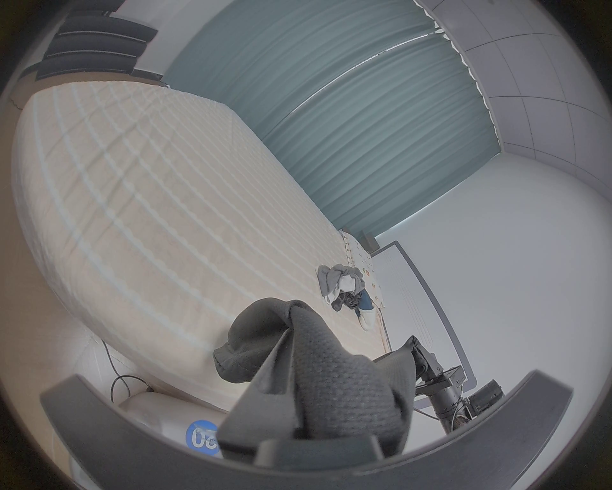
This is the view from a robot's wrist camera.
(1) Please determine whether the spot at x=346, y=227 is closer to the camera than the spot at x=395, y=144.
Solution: no
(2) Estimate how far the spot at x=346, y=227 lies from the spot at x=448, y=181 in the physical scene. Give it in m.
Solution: 1.44m
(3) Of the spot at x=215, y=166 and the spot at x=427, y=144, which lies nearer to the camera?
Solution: the spot at x=215, y=166
